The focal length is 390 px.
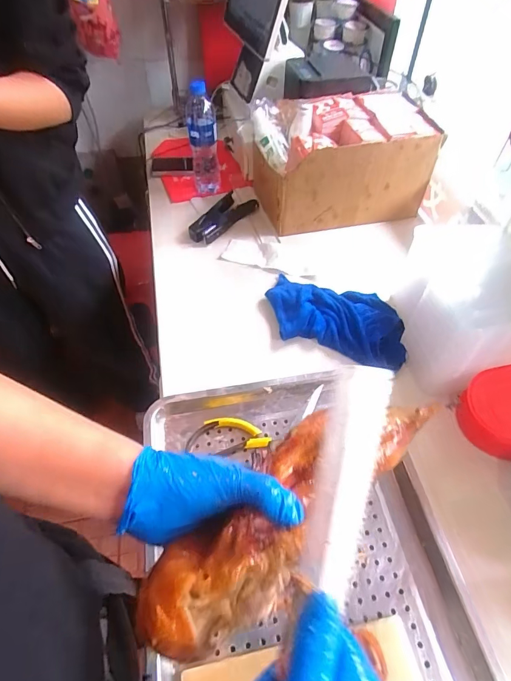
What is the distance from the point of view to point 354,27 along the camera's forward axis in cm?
91.9

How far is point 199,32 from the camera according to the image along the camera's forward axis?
1.111 meters

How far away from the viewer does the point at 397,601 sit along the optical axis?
42.9 cm

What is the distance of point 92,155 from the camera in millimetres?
1423

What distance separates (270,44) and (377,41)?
29.4 centimetres

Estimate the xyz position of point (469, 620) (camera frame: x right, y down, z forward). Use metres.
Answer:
(0.222, 0.291, 0.411)

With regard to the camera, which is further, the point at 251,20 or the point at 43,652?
the point at 251,20

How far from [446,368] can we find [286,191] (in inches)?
18.08

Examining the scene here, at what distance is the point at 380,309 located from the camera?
2.326 ft

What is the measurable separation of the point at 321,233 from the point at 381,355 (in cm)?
32.7

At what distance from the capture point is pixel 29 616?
216mm

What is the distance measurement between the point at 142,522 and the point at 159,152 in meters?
1.017

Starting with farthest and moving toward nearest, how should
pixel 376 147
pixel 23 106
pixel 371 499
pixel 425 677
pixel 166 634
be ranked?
pixel 376 147 → pixel 23 106 → pixel 371 499 → pixel 425 677 → pixel 166 634

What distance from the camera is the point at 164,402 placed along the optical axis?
0.571 m

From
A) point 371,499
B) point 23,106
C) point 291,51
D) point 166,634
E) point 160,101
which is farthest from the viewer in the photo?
point 160,101

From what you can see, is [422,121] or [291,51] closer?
[422,121]

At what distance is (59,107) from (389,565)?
878mm

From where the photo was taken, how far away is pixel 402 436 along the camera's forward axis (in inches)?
13.61

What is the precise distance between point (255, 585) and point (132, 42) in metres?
1.402

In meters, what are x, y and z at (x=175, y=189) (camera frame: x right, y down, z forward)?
(-0.201, -0.381, 0.993)

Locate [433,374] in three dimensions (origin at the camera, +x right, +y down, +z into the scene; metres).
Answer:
(0.259, 0.050, 0.577)

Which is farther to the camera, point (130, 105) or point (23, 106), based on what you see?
point (130, 105)

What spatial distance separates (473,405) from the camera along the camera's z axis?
0.562 m
